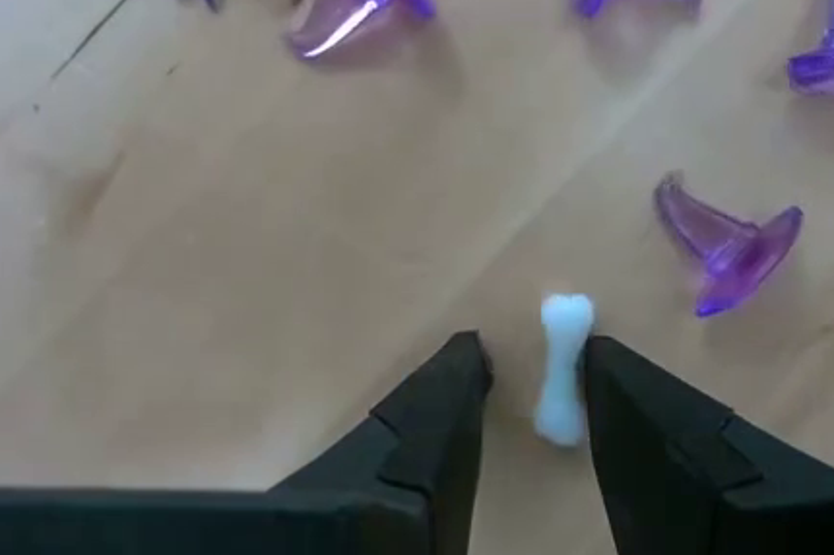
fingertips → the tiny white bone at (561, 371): 0.4 cm
